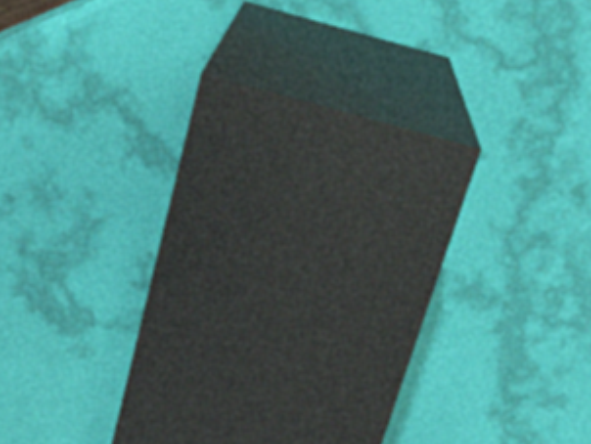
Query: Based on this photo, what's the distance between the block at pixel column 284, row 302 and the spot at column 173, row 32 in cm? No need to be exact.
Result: Roughly 7 cm
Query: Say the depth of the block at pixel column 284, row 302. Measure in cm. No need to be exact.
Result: Roughly 16 cm
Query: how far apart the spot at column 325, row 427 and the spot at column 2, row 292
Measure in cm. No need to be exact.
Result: Roughly 9 cm
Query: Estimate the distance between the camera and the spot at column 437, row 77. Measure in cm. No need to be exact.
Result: Roughly 19 cm
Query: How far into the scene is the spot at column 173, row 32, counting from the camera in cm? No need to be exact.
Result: Roughly 21 cm
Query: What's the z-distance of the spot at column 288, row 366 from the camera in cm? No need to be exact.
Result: Roughly 17 cm
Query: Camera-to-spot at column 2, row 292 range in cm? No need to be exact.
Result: Roughly 23 cm
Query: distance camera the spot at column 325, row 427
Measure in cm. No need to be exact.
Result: Roughly 17 cm
